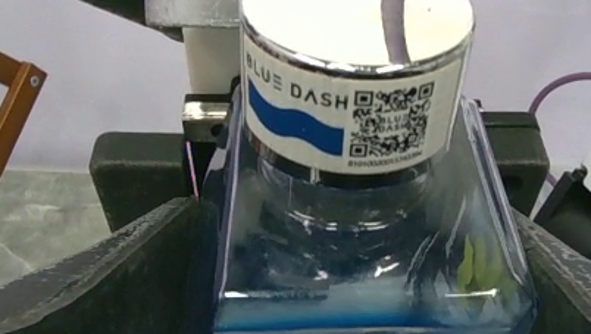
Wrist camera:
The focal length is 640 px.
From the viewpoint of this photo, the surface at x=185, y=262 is 13.4 centimeters away.
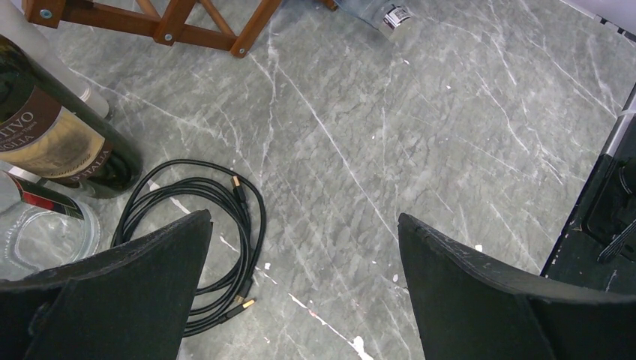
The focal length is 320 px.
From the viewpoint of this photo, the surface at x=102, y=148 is 29.8 centimeters away.
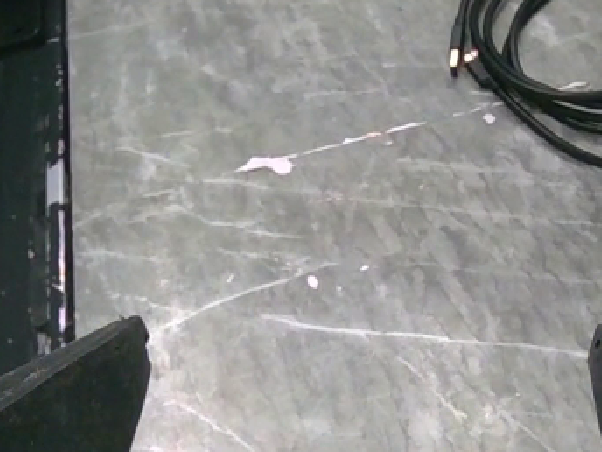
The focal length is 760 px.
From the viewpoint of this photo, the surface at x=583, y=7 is 46.7 centimeters away.
